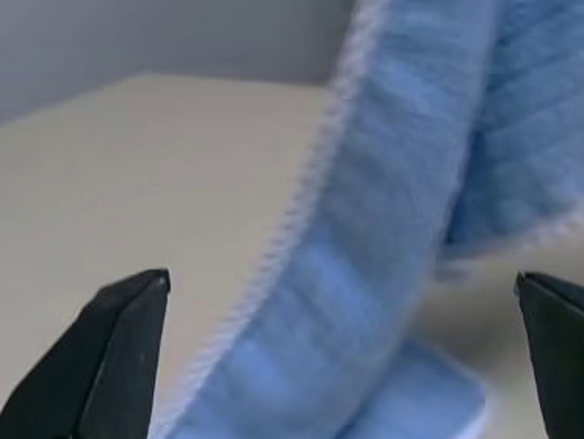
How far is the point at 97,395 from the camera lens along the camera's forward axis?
0.274ft

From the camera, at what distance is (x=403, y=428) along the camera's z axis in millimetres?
311

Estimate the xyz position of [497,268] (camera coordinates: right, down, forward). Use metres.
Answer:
(0.146, 0.035, 0.440)

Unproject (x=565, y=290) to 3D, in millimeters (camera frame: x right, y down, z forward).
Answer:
(47, 12, 107)

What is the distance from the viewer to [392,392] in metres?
0.332

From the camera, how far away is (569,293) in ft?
0.346

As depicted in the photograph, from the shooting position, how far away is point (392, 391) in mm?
334

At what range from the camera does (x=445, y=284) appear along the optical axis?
431mm

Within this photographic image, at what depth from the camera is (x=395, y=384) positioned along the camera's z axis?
0.338 meters

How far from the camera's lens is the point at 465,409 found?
12.65 inches

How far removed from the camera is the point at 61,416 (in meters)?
0.077

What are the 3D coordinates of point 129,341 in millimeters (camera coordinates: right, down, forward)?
(-27, 20, 100)
